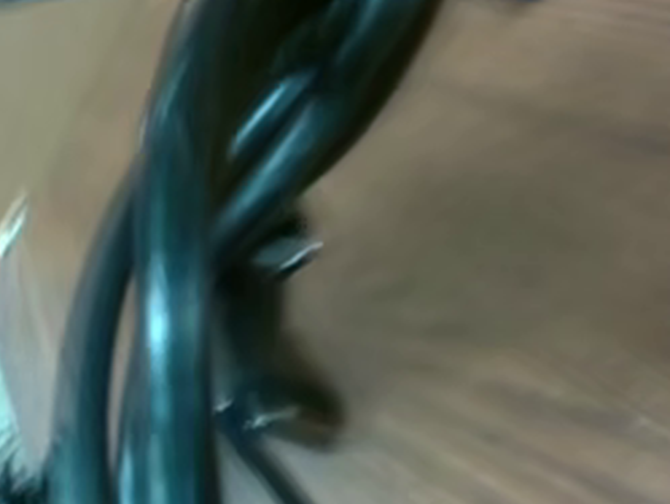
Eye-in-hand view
> How much distance separates the camera from the spot at pixel (496, 343)? Tell me briefly.
344 mm from the camera.
> Compute the depth of the spot at pixel (515, 17) in camera coordinates. Tell me briefly.
425 mm or so.
> What's the straight distance from the spot at pixel (649, 273) over to the spot at pixel (372, 354)? Tell me briefly.
About 120 mm apart.
> What's the straight distance from the spot at pixel (515, 17) over to the spot at pixel (410, 187)? Tell me briefly.
Straight line: 87 mm.
> So how far away from us is the spot at pixel (649, 273) in this picture? Tell me briefly.
About 313 mm from the camera.
